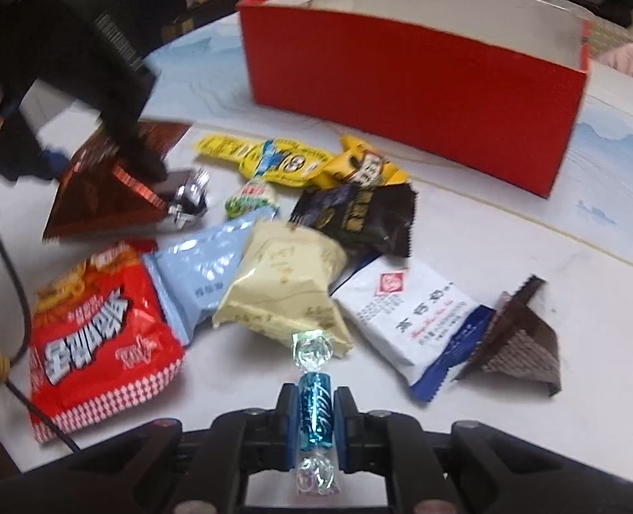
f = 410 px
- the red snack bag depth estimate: 185mm.
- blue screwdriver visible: No.
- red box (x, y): (408, 69)
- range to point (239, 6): 295mm.
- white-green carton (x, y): Not in this picture.
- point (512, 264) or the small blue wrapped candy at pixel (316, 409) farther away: Point (512, 264).
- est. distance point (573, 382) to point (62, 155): 327mm.
